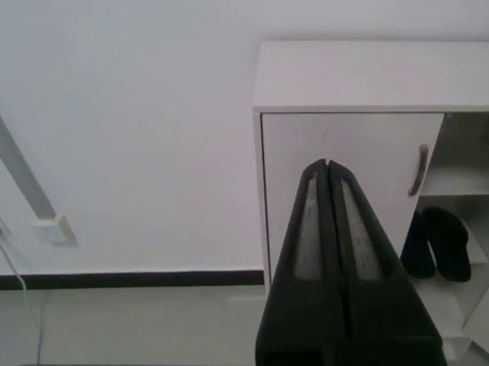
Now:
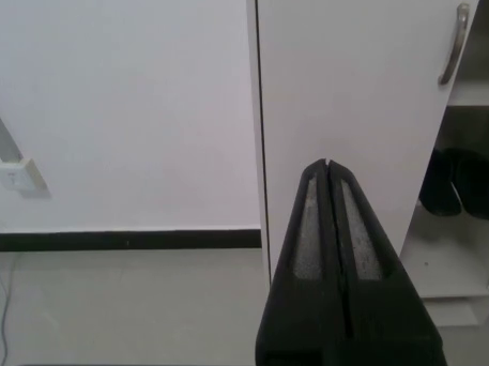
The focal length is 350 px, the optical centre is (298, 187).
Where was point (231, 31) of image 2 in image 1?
[239, 120]
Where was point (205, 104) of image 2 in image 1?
[217, 174]
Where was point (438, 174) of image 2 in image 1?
[417, 237]
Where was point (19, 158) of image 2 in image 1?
[53, 216]
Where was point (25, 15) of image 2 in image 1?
[65, 110]
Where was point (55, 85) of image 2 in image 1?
[87, 160]
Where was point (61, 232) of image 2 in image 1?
[86, 273]
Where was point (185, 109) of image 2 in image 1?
[199, 178]
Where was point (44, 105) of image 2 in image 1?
[77, 175]
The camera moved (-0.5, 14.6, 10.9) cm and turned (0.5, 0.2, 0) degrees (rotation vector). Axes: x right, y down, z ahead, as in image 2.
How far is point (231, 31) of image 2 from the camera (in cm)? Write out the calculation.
Same point in image 1: (239, 120)
Lens distortion: small
Corrected for the turn = (239, 120) rotated by (-0.5, -0.2, 0) degrees = (238, 123)
Parallax in y = 123 - 31 = 92 px
Pixels from centre = 123 - 187 = -64 px
Depth = (focal length * move down - pixels from centre * move ahead) / parallax = (350 * 14.6 - (-64) * 10.9) / 92 = (5110 - (-697.6)) / 92 = 5807.6 / 92 = 63.1 cm
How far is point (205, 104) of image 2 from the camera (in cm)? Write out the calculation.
Same point in image 1: (217, 174)
Lens distortion: small
Corrected for the turn = (217, 174) rotated by (-0.5, -0.2, 0) degrees = (216, 177)
Parallax in y = 177 - 104 = 73 px
Pixels from centre = 177 - 187 = -10 px
Depth = (focal length * move down - pixels from centre * move ahead) / parallax = (350 * 14.6 - (-10) * 10.9) / 73 = (5110 - (-109)) / 73 = 5219 / 73 = 71.5 cm
